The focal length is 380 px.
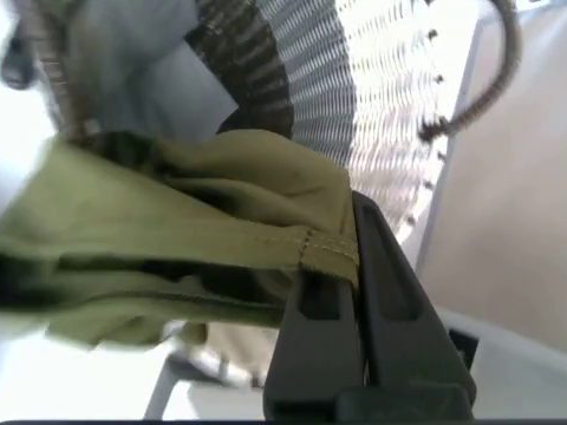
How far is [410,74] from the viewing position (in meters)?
0.367

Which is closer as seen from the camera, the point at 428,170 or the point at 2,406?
the point at 428,170

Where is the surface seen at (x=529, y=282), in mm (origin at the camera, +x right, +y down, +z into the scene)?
(514, 147, 755)

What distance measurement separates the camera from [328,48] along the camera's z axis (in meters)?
0.472

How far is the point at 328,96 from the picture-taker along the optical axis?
19.79 inches

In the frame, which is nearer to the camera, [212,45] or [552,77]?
[212,45]

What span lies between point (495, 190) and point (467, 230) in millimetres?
114

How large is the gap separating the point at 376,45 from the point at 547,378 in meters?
0.803

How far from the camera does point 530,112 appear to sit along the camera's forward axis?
840 millimetres

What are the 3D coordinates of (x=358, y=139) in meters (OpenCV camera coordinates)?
(0.091, -0.088, 0.456)

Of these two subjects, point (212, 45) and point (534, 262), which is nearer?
point (212, 45)

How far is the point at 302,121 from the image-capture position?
56.7 centimetres

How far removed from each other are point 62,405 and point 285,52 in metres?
0.663

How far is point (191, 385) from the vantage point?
2.215 ft

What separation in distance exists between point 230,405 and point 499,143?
818mm

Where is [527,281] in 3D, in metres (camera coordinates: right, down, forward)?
(0.511, 0.145, 0.758)

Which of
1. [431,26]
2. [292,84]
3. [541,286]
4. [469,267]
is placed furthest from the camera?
[469,267]

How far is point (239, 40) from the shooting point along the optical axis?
23.79 inches

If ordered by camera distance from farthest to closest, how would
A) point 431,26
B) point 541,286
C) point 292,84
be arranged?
1. point 541,286
2. point 292,84
3. point 431,26

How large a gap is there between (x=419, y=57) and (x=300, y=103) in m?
0.237

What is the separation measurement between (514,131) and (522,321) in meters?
0.435

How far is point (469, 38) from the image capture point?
1.013 metres

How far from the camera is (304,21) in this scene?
0.490 meters
